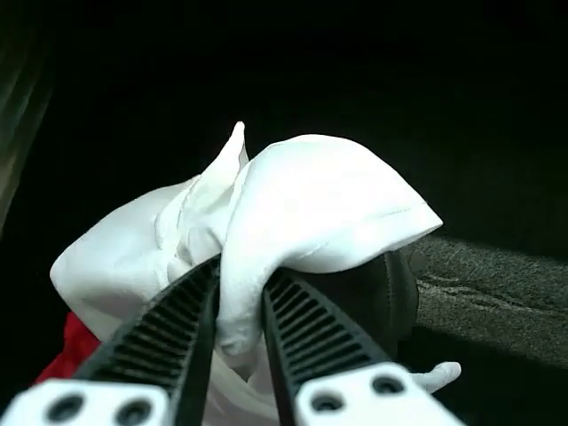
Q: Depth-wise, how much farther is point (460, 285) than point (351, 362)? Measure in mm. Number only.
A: 217
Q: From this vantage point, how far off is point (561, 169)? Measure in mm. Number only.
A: 302
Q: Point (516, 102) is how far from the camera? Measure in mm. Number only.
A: 324
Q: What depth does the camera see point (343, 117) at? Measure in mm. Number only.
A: 365
